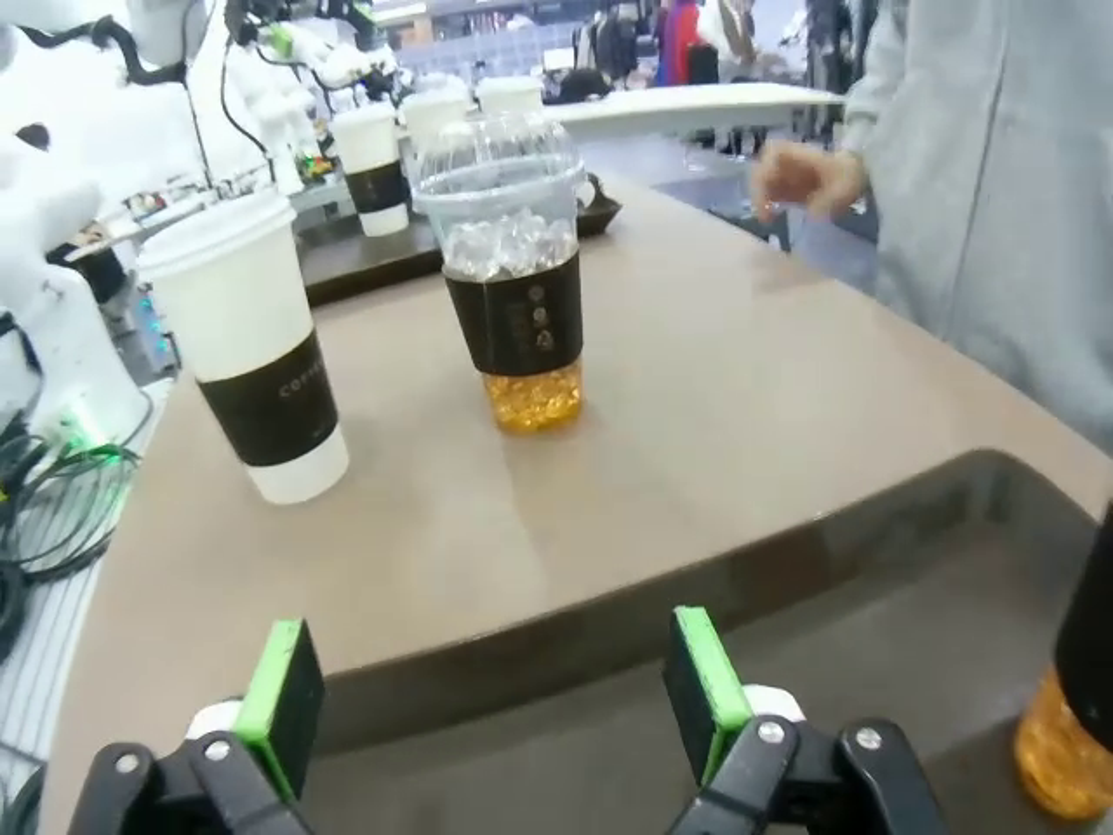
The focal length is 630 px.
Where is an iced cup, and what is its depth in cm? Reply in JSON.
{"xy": [499, 178], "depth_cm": 28.5}
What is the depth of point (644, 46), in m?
5.736
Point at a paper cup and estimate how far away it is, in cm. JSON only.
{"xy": [221, 270], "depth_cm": 25.7}
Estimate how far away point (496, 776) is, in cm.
19.5
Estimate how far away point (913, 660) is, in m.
0.204
